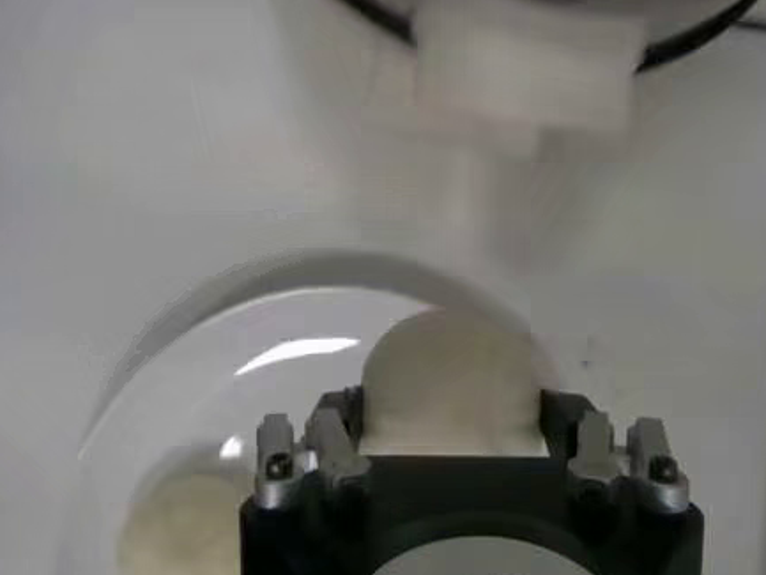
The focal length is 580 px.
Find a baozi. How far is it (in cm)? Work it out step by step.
Location: (451, 384)
Endpoints: (361, 382), (538, 382)
Apparent size = 538 − 361 = 177 px
Physical size ≈ 6.8 cm
Distance = focal length × physical size / apparent size = 580 × 6.8 / 177 = 22.3 cm
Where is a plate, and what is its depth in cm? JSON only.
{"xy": [207, 363], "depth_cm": 35.6}
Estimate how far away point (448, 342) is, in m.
0.22
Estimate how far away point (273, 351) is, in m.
0.37
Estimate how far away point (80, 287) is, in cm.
36.7
